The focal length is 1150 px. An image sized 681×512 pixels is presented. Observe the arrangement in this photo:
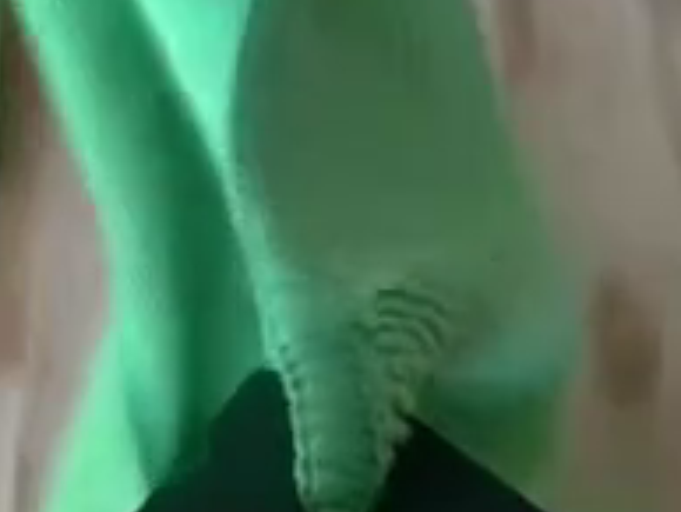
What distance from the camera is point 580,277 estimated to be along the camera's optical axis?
0.34 metres

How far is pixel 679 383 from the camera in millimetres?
316

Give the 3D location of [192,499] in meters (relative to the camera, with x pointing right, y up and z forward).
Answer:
(-0.010, -0.016, 0.077)

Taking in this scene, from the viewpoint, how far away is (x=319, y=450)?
86 mm

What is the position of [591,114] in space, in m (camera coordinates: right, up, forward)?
(0.076, 0.044, 0.362)

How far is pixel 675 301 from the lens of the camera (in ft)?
1.07

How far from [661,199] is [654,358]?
0.05 m

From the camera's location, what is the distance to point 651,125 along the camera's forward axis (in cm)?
35.4

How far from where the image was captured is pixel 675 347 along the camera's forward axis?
321 mm

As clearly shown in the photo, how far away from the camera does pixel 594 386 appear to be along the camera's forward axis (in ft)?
1.06

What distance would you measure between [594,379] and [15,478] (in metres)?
0.18

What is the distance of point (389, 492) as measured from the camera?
0.08 meters

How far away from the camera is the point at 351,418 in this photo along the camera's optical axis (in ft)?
0.30

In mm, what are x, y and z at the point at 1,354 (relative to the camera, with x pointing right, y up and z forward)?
(-120, -35, 393)
